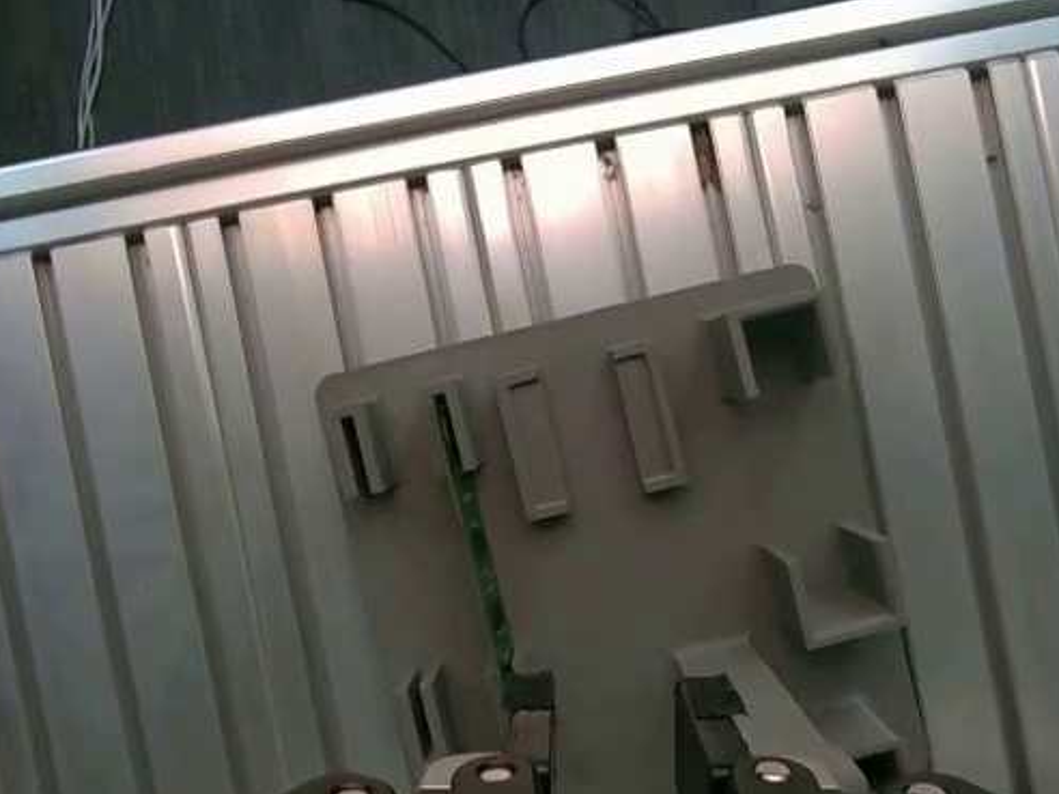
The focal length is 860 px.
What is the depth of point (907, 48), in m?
0.352
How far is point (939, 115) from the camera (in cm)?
35.3
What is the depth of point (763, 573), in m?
0.344
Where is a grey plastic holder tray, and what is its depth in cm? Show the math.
Location: (664, 446)
Edges: (377, 639), (874, 515)
Size in pixels = sqrt((874 - 377)**2 + (639 - 515)**2) = 512 px
Physical size ~ 20.7 cm
Distance from the camera = focal length * physical size / size in pixels = 860 * 20.7 / 512 = 34.8 cm
